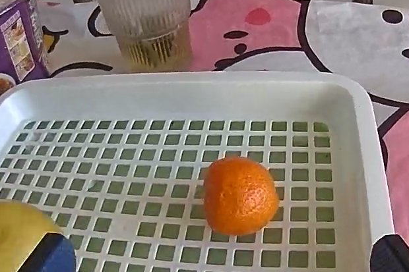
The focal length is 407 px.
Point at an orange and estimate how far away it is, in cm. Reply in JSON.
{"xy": [240, 196], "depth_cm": 21.2}
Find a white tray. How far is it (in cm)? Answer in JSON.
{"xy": [361, 109], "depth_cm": 26.6}
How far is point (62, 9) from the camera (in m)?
0.51
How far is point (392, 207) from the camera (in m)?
0.25
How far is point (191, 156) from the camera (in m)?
0.29
